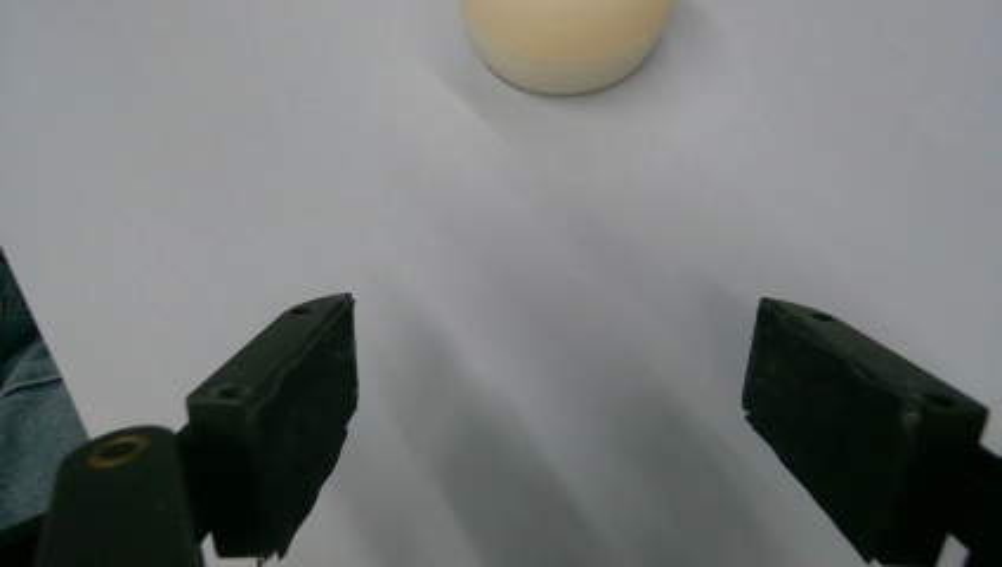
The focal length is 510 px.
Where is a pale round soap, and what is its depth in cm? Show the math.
Pixel: (561, 46)
Opposite edges: (476, 47), (651, 47)
Apparent size = 651 - 476 = 175 px
True size ≈ 5.2 cm
Depth = focal length × true size / apparent size = 510 × 5.2 / 175 = 15.2 cm
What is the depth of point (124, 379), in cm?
13.4
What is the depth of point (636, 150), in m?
0.147
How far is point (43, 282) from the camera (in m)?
0.147
